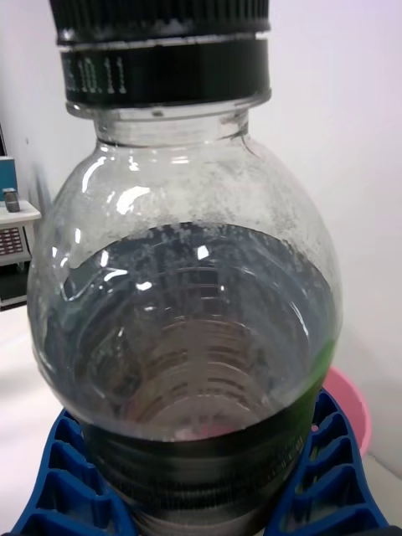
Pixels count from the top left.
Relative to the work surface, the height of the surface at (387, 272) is 27 centimeters.
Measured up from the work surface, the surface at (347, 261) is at 27 centimeters.
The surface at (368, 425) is 22 centimeters above the work surface.
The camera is 44 centimeters above the work surface.
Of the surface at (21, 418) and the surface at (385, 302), the surface at (385, 302) is higher.
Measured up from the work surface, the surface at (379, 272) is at 27 centimeters.
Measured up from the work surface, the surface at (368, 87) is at 48 centimeters.
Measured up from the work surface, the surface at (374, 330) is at 19 centimeters.
